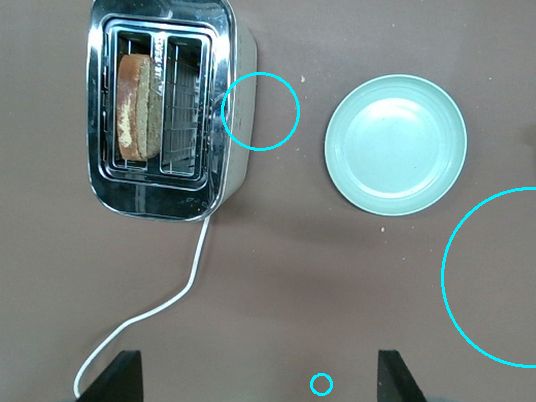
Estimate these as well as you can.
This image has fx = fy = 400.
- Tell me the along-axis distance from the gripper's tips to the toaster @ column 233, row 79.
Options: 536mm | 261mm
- 261mm
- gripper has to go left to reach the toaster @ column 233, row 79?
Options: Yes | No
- Yes
